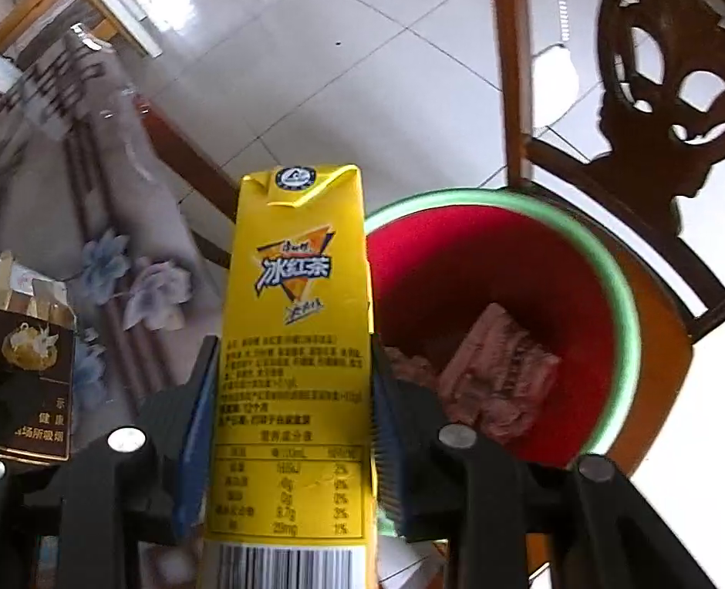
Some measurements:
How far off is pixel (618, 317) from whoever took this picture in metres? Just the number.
0.27
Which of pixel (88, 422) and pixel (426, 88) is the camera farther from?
pixel (426, 88)
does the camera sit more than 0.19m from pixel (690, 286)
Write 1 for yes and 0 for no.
1
